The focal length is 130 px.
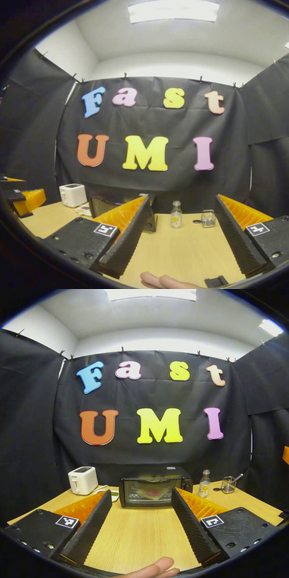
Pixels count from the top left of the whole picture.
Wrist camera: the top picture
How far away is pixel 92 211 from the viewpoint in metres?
0.593

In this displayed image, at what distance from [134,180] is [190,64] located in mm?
1861

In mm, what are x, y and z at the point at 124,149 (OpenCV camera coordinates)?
(-170, 51, 1092)

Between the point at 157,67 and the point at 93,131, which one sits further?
the point at 157,67

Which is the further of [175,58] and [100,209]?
[175,58]

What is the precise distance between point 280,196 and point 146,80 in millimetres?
1690

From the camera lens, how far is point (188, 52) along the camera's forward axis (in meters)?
1.623

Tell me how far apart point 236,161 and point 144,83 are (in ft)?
4.110

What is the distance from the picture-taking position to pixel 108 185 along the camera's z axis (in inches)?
40.94

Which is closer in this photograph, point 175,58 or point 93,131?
point 93,131

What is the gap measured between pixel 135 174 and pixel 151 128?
456 mm

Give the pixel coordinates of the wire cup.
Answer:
(208, 218)

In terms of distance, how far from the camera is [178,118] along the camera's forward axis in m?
1.109

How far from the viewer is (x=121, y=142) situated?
1.113m

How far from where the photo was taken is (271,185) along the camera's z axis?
0.551 m

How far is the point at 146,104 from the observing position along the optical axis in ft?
3.862

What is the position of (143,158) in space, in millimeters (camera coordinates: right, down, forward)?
(-14, 127, 1058)

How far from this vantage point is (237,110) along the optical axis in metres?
1.030

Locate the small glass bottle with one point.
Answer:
(175, 214)
